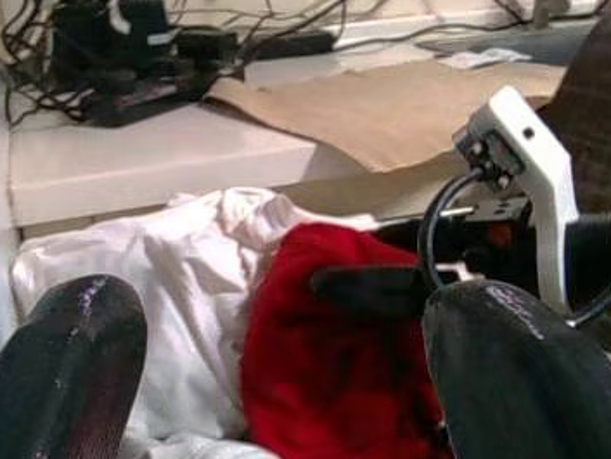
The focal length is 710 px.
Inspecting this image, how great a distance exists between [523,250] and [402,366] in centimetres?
10.3

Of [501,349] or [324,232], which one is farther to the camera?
[324,232]

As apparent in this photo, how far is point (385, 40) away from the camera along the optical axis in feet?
3.41

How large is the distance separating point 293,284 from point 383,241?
0.06 metres

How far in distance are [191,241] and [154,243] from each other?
0.02 m

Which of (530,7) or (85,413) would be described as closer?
(85,413)

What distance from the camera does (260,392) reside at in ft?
1.23

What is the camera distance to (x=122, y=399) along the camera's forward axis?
0.09m

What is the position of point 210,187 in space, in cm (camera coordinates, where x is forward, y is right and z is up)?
(61.3, -8.4, 3.6)

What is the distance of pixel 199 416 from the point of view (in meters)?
0.37

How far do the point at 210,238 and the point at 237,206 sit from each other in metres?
0.06

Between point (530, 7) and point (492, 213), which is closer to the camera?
point (492, 213)

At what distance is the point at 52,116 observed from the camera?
0.75 meters

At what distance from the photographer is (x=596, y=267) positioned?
0.33 m

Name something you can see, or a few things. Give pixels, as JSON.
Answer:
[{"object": "white shelf", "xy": [184, 148]}]

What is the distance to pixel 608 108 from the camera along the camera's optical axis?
62.2 centimetres

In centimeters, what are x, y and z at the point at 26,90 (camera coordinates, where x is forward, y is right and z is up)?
(81.3, -33.3, 16.6)

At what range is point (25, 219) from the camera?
1.806 feet
